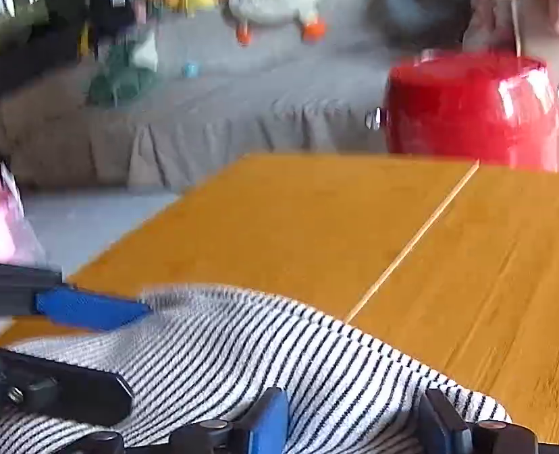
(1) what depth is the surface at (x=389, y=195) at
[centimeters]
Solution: About 39.6 centimeters from the camera.
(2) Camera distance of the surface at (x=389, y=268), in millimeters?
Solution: About 305 millimeters.
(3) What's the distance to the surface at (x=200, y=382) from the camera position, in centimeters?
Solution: Estimated at 15.4 centimeters.
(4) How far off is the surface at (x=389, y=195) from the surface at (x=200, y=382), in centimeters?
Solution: Just about 27.7 centimeters.
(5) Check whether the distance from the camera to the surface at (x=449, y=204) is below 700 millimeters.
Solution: yes
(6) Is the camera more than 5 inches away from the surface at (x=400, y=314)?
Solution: yes
